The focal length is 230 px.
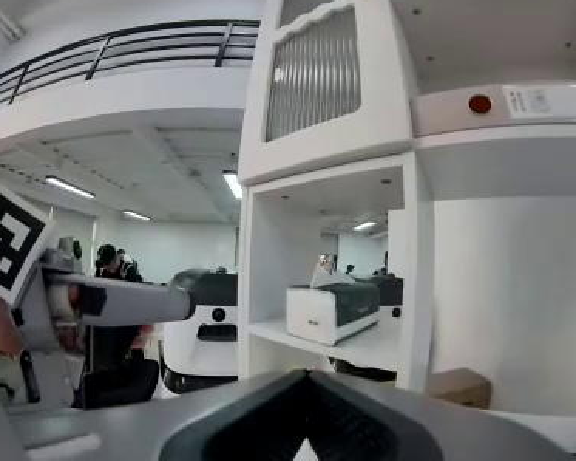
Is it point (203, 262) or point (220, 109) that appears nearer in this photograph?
point (220, 109)

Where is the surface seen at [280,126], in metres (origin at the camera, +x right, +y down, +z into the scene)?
(-0.014, -0.176, 0.382)

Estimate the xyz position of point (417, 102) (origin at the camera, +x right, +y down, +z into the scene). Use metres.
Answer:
(0.155, -0.161, 0.248)

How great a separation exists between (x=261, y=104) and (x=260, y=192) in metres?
0.168

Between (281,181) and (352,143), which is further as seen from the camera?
(281,181)

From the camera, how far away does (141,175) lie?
3724mm

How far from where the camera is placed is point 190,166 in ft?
11.434

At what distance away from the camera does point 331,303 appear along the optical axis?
11.14 inches

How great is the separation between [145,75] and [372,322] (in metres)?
2.611

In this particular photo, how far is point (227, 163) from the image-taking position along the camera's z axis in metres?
3.333

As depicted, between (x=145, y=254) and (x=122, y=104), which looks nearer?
(x=122, y=104)

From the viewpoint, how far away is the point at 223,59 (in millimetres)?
2084

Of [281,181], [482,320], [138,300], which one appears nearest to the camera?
[138,300]

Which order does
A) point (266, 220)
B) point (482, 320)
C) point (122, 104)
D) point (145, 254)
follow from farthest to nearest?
point (145, 254)
point (122, 104)
point (482, 320)
point (266, 220)

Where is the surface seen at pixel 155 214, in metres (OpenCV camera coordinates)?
(-2.951, -0.405, 4.899)

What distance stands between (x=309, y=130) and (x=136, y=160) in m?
3.772

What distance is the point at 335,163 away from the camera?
311mm

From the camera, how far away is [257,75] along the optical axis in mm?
442

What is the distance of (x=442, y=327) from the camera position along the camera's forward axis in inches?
39.37

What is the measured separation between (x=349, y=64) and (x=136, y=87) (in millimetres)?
2355

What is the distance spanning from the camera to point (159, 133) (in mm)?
2593

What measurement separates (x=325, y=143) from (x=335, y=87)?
0.096m

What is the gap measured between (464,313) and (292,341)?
1.025 meters
